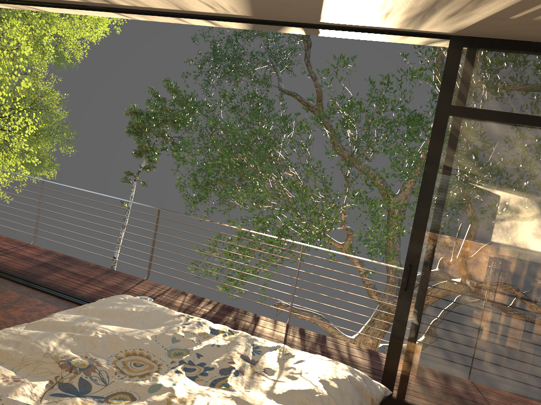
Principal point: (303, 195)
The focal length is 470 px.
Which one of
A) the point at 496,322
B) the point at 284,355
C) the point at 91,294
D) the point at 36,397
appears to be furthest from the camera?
the point at 91,294

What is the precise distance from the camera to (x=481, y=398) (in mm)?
2885

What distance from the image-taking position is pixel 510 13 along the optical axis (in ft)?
6.97

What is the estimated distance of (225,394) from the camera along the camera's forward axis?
1.75 metres

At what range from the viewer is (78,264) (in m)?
5.02

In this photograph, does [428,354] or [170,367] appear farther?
[428,354]

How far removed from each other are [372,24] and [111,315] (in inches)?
89.3

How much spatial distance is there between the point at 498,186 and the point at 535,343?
0.96 meters

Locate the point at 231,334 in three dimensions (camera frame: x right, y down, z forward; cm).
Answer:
(-37, 72, 241)

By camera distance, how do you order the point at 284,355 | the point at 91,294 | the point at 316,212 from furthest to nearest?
1. the point at 316,212
2. the point at 91,294
3. the point at 284,355

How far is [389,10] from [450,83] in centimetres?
74

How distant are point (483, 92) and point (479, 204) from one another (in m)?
0.69

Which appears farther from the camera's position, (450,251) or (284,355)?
(450,251)

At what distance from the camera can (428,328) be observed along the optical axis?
9.81ft

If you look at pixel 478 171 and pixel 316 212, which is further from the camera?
pixel 316 212

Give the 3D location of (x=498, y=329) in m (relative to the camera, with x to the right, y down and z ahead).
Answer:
(1.19, 0.82, 2.85)

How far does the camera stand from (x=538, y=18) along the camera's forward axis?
216 cm

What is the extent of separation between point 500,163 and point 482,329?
103 cm

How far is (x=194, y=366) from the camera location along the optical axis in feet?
6.62

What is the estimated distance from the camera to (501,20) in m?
2.30

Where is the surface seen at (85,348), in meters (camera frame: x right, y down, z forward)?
(-0.90, 0.63, 1.94)

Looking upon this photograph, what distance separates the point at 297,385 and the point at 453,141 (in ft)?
5.86

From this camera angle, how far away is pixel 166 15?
3740mm
